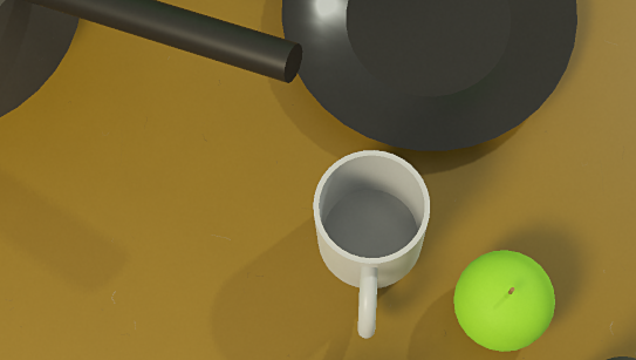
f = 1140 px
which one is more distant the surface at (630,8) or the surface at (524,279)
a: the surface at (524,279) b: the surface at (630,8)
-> b: the surface at (630,8)
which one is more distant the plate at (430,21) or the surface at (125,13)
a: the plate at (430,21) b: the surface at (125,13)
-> a: the plate at (430,21)
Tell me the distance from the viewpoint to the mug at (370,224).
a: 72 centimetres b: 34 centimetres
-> a: 72 centimetres
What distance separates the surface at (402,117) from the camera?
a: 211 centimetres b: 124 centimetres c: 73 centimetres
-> c: 73 centimetres
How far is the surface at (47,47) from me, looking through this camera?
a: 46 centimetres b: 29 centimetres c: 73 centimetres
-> c: 73 centimetres
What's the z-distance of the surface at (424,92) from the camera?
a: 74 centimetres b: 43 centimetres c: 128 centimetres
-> a: 74 centimetres
